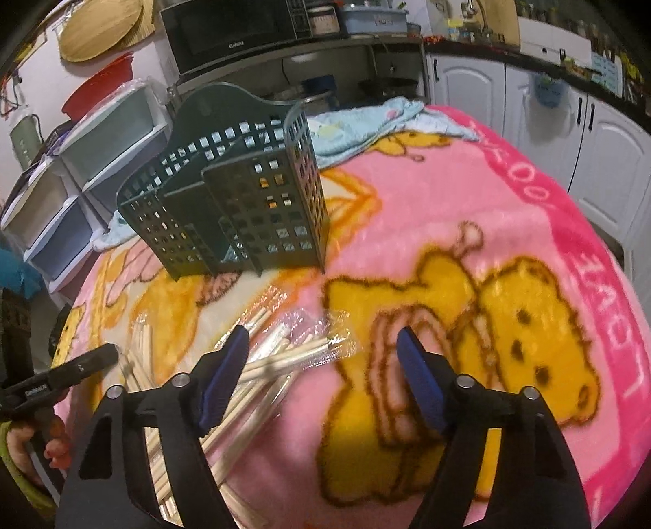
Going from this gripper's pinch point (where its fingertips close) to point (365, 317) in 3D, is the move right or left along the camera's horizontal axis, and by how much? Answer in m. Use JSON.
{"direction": "right", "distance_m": 0.028}

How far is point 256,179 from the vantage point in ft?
0.479

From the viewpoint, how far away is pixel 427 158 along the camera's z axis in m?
0.293

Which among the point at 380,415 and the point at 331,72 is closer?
the point at 380,415

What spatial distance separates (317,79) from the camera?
2.779 feet

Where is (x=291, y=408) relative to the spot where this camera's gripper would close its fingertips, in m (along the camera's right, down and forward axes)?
(-0.021, 0.051, 0.008)

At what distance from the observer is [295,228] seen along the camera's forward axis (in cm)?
17.8

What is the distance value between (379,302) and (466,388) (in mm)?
110

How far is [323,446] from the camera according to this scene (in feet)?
0.387

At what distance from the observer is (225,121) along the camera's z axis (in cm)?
17.9

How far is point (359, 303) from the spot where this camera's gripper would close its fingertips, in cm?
5.6

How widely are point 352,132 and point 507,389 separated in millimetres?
379

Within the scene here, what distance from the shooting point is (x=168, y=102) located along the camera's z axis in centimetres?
52.1

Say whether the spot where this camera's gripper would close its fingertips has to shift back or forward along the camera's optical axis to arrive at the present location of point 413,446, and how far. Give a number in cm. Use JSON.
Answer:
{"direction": "back", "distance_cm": 2.2}

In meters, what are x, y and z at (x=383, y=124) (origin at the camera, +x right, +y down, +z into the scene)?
(0.103, -0.242, 0.366)

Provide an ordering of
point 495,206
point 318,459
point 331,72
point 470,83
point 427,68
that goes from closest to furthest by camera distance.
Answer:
1. point 318,459
2. point 495,206
3. point 470,83
4. point 427,68
5. point 331,72

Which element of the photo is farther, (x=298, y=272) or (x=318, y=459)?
(x=298, y=272)

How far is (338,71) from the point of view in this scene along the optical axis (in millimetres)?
1047

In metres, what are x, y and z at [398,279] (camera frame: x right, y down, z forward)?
(0.057, 0.009, 0.184)

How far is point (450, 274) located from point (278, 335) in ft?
0.446

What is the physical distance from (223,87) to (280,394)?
237 mm

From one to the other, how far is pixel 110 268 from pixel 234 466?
38.3 cm

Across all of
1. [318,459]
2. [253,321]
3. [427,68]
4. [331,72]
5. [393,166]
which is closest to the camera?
[318,459]

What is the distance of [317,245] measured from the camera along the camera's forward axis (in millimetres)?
186

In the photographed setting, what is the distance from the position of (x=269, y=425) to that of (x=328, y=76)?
118.0 centimetres

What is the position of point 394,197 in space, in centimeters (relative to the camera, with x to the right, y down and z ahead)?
(7.5, -7.4, 25.0)

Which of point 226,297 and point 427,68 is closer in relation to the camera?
point 226,297
